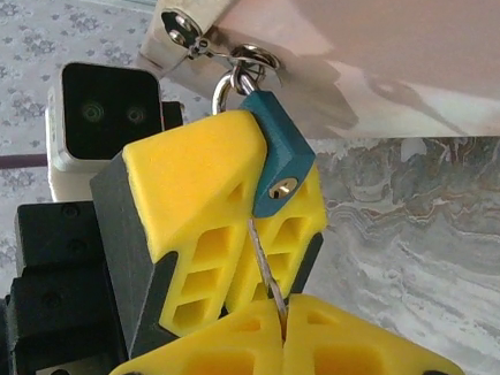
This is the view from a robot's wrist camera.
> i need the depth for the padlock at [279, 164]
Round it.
Around 11 cm.
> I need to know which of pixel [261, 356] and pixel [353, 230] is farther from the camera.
Pixel [353, 230].
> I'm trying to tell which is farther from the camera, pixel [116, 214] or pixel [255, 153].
Pixel [116, 214].
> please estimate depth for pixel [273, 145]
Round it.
Around 11 cm.
